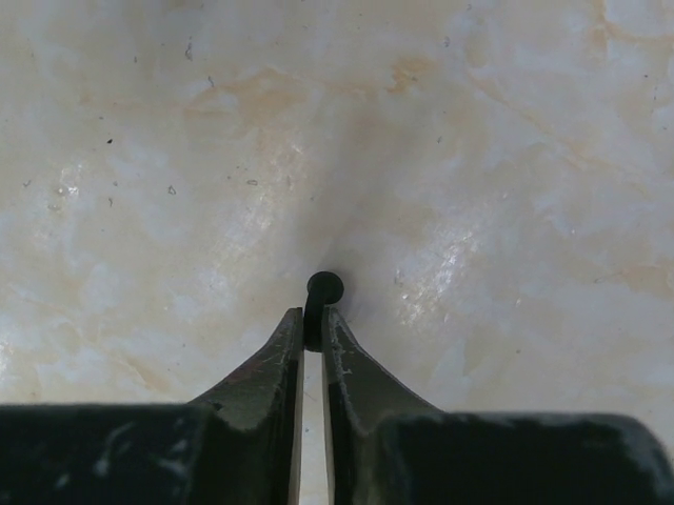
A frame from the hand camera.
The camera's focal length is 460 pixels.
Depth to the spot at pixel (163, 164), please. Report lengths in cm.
15.6 centimetres

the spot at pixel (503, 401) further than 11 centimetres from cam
Yes

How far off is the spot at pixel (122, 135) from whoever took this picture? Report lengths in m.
0.154 metres

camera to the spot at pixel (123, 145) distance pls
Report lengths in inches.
6.1 inches

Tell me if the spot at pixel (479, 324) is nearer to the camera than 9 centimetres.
No

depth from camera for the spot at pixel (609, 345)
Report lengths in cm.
16.7 centimetres

